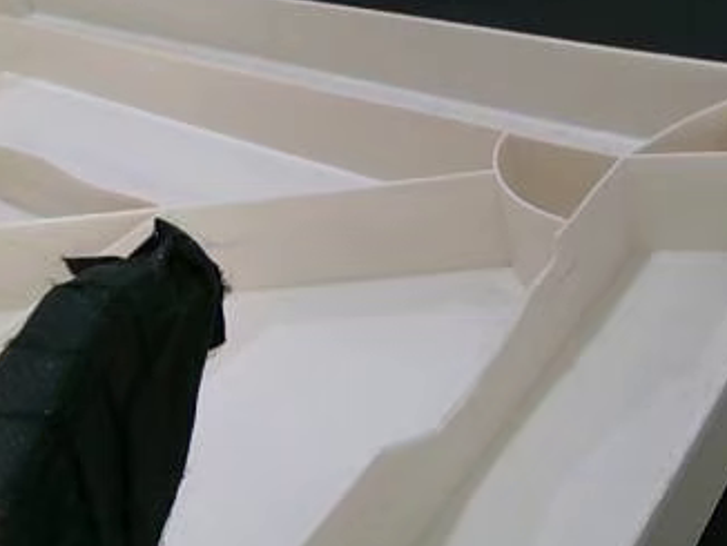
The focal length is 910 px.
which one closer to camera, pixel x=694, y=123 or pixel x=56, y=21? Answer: I'd say pixel x=694, y=123.
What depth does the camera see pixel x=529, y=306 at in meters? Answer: 0.208m from the camera.
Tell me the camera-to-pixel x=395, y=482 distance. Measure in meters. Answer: Roughly 0.197m.
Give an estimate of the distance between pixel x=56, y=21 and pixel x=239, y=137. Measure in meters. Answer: I'd say 0.195m.
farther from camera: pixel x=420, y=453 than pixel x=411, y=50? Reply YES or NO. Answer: NO
